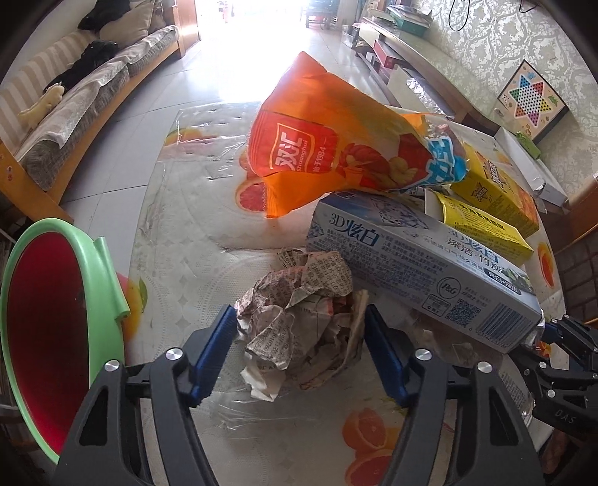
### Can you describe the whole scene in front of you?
A table with a fruit-patterned cover holds a crumpled ball of newspaper, an orange bag, a pale blue and white box and some yellow boxes. A green-rimmed bin with a red inside stands to the left of the table. Behind it is a room with a tiled floor, a striped sofa on the left and a long low cabinet on the right.

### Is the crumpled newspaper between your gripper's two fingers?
Yes, it is.

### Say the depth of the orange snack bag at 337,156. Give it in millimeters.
114 millimetres

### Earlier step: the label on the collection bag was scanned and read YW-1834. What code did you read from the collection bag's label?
YW-1834

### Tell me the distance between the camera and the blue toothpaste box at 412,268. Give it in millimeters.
102 millimetres

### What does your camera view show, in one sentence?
My gripper is at a piece of crumpled newspaper on a table with packaging on it, in a home with a sofa in the background.

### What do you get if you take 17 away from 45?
28

